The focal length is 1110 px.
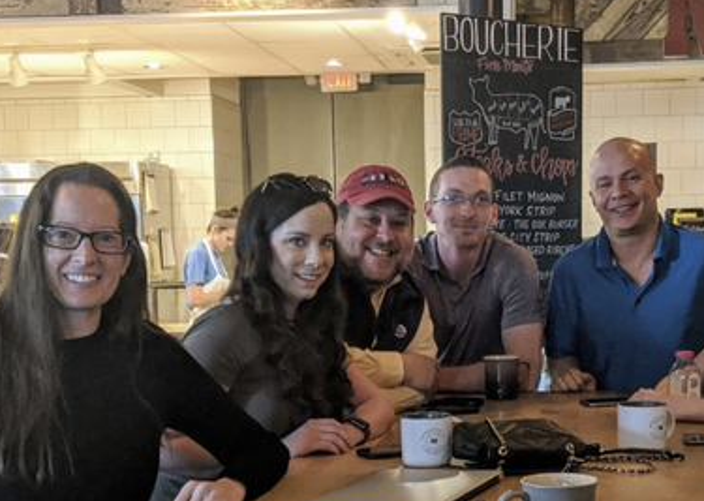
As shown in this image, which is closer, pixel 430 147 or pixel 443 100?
pixel 443 100

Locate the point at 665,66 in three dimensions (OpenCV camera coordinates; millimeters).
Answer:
(1834, -1083, 6349)

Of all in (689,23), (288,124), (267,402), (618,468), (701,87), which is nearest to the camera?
(618,468)

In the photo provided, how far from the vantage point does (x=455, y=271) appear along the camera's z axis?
11.9 ft

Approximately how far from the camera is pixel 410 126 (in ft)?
32.8

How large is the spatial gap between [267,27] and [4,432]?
4.98m

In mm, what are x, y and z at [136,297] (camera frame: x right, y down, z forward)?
(-404, 90, 2169)

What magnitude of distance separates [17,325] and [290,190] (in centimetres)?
77

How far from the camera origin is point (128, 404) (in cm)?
214

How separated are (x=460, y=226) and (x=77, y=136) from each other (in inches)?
265

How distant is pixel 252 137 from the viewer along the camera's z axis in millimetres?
10176

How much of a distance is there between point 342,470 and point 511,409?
30.1 inches

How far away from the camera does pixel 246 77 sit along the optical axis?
989cm

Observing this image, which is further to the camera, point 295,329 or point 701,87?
point 701,87

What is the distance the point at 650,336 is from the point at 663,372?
0.41ft

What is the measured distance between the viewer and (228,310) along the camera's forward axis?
250 centimetres

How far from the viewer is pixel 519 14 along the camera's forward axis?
644cm

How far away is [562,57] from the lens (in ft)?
15.2

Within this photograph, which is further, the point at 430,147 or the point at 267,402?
the point at 430,147

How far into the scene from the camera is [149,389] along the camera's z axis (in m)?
2.18

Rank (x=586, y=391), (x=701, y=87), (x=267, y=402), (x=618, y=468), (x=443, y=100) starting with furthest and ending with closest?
(x=701, y=87), (x=443, y=100), (x=586, y=391), (x=267, y=402), (x=618, y=468)

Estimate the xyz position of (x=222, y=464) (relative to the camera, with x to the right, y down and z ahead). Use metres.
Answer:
(-0.25, 0.42, 2.24)

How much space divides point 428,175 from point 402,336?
514 cm
